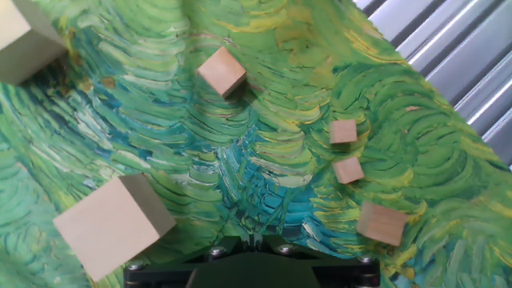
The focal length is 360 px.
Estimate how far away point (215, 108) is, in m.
0.338
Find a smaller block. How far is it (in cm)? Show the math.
Pixel: (347, 167)
Edges: (336, 174), (360, 166)
Apparent size = sqrt((360 - 336)^2 + (174 - 166)^2) = 25 px
Physical size: about 2.2 cm
Depth = focal length * physical size / apparent size = 360 * 2.2 / 25 = 31.7 cm
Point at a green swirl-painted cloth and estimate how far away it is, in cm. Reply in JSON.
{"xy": [118, 114], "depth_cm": 33.6}
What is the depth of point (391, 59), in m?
0.341
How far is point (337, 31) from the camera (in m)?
0.342
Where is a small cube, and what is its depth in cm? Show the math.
Pixel: (222, 72)
Edges: (209, 58), (237, 85)
Apparent size = sqrt((237 - 209)^2 + (85 - 58)^2) = 39 px
Physical size: about 3.2 cm
Depth = focal length * physical size / apparent size = 360 * 3.2 / 39 = 29.5 cm
